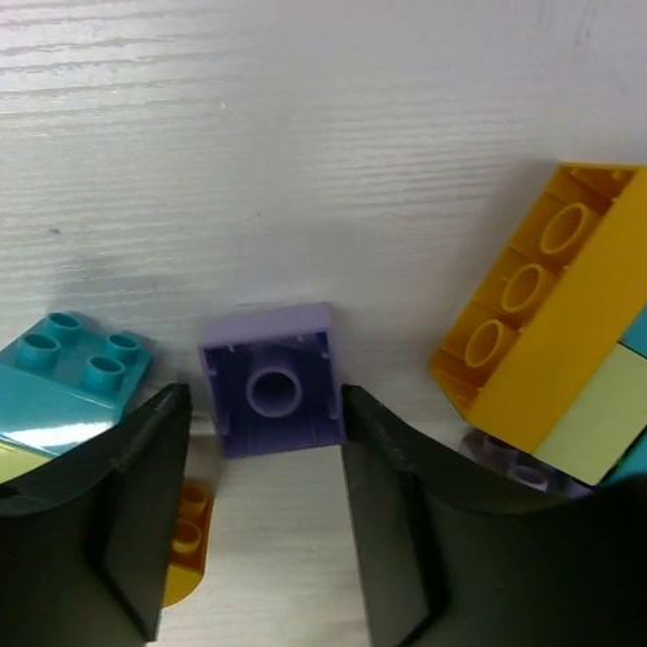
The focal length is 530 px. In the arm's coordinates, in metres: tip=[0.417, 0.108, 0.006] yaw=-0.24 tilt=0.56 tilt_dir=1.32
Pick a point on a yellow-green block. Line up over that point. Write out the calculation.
Yellow-green block: pixel (627, 390)
Spot straight below the gripper: (262, 395)
Gap right in the image ≈ 0.082 m
Gap up in the image ≈ 0.014 m
Image right, in the arm's axes = (cos(yaw), sin(yaw)) = (cos(-0.24), sin(-0.24)) = (0.971, -0.238)
Image up, in the arm's axes = (-sin(yaw), cos(yaw)) = (0.238, 0.971)
Move = gap right × image right + gap up × image up = 0.082 × (0.971, -0.238) + 0.014 × (0.238, 0.971) = (0.083, -0.006) m
New position = tip + move = (0.417, 0.108) + (0.083, -0.006) = (0.500, 0.102) m
Length of the move = √(0.083² + (-0.006)²) = 0.083 m
Lined up to begin with (within 0.02 m)? 0.083 ≥ 0.02, so no
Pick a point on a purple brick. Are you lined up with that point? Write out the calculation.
Purple brick: pixel (268, 363)
Spot straight below the gripper: (262, 395)
Gap right in the image ≈ 0.003 m
Gap up in the image ≈ 0.015 m
Image right, in the arm's axes = (cos(yaw), sin(yaw)) = (cos(-0.24), sin(-0.24)) = (0.971, -0.238)
Image up, in the arm's axes = (-sin(yaw), cos(yaw)) = (0.238, 0.971)
Move = gap right × image right + gap up × image up = 0.003 × (0.971, -0.238) + 0.015 × (0.238, 0.971) = (0.006, 0.014) m
New position = tip + move = (0.417, 0.108) + (0.006, 0.014) = (0.423, 0.122) m
Length of the move = √(0.006² + 0.014²) = 0.015 m
Lined up (within 0.02 m)? 0.015 < 0.02, so yes
